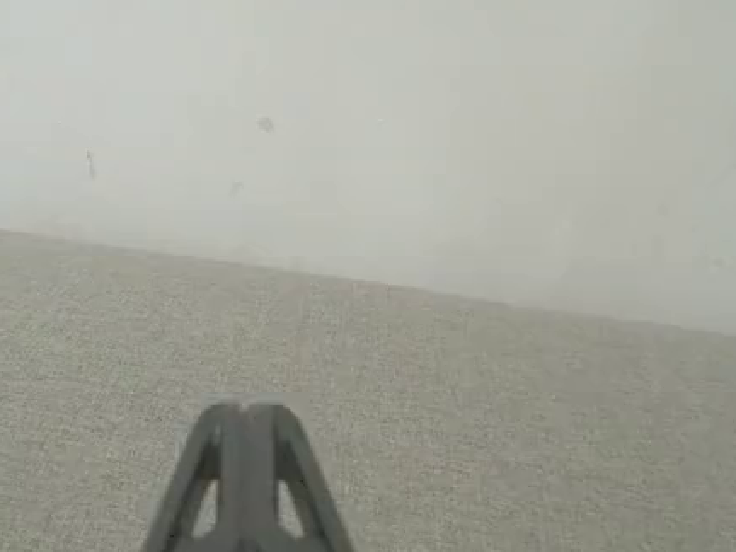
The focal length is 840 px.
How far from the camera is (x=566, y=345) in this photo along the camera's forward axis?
44.8cm

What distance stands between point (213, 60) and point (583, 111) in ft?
0.764

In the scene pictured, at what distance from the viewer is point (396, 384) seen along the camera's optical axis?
38.4 cm

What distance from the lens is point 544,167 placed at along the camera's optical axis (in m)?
0.567

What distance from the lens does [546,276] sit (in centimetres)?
60.8

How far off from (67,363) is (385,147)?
284mm

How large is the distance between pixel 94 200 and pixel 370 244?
20.2cm

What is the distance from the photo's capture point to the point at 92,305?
1.316ft

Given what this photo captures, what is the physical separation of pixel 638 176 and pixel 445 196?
12.0cm

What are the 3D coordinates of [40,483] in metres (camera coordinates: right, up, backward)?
(-0.117, -0.074, -0.287)

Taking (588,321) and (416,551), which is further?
(588,321)

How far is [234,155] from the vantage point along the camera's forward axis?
0.574 meters

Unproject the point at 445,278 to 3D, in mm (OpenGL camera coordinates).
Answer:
(52, -2, -612)

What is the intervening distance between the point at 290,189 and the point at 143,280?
0.175 meters

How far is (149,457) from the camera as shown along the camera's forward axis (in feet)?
1.013

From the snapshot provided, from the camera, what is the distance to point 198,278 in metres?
0.448

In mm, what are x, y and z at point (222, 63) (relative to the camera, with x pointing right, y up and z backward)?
(-95, 136, -544)

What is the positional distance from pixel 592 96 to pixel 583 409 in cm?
22.7

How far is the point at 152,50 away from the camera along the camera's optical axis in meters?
0.541
